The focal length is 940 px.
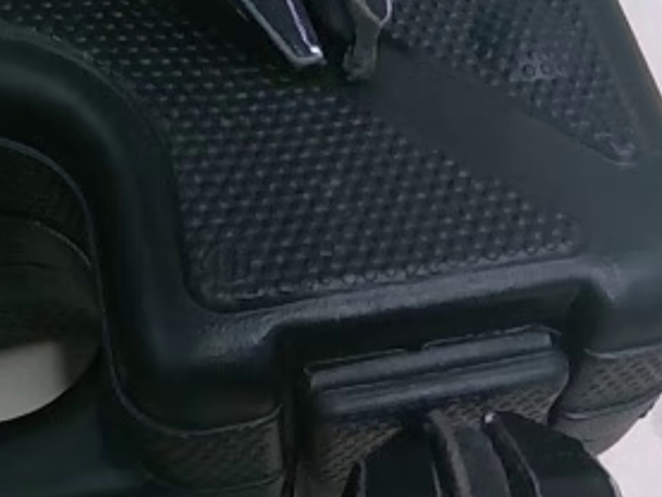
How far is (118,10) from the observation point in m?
0.10

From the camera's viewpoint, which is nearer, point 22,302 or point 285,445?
point 285,445

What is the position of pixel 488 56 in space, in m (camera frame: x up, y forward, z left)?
(0.020, 0.101, -0.017)

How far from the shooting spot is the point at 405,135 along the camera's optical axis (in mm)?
95

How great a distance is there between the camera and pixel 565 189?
3.67 inches

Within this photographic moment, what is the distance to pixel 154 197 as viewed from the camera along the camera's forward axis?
0.09 metres

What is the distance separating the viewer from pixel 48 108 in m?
0.09

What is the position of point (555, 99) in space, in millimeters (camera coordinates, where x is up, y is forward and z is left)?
(15, 99, -23)

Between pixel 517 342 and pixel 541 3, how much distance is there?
0.04 meters

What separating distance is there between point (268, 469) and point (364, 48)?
4.3 cm

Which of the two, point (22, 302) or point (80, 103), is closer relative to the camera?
point (80, 103)

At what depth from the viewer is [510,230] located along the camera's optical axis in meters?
0.09

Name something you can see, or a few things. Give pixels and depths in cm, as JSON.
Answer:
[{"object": "small latch", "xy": [428, 381], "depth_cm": 8.8}]

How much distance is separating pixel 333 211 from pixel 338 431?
2.1cm

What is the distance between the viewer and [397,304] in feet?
0.28

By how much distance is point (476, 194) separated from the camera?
92 mm

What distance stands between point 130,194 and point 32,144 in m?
0.01
